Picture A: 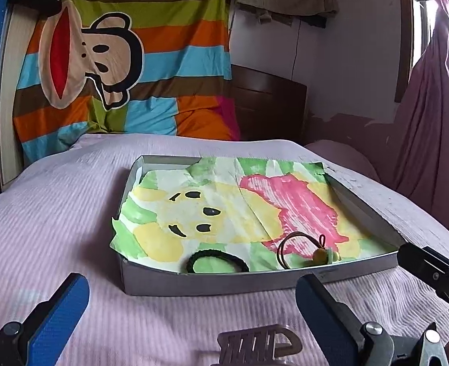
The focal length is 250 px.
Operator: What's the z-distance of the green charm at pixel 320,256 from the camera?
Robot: 23.9 cm.
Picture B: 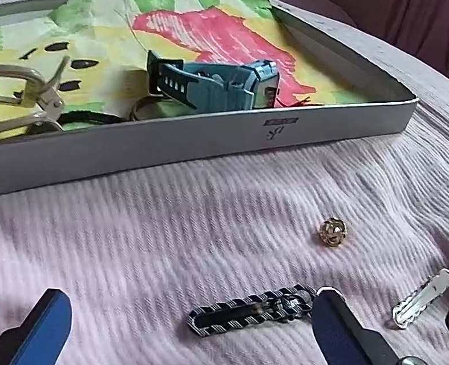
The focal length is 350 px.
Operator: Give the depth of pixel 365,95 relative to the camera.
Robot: 31.0 cm.
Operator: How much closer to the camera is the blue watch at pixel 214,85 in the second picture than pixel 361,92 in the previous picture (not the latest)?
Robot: 109.3 cm.
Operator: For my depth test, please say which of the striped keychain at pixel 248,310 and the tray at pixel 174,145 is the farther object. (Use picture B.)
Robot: The tray.
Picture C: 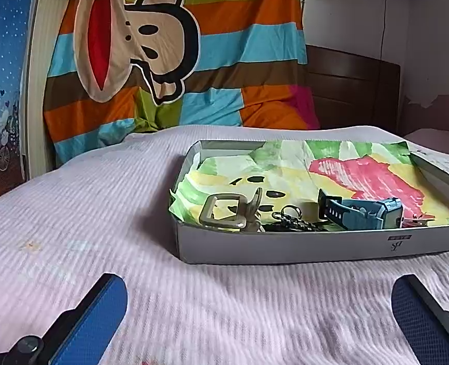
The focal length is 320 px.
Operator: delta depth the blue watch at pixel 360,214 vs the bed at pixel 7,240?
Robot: 7.1 cm.
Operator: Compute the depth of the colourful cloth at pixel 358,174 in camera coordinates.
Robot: 41.9 cm.
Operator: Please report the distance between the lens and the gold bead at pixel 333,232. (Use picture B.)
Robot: 17.8 cm.
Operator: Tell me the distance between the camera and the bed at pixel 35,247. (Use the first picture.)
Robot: 15.5 cm.
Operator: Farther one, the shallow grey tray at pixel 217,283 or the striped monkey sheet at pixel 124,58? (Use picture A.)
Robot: The striped monkey sheet.
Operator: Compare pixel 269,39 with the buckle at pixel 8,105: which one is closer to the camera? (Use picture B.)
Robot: The buckle at pixel 8,105.
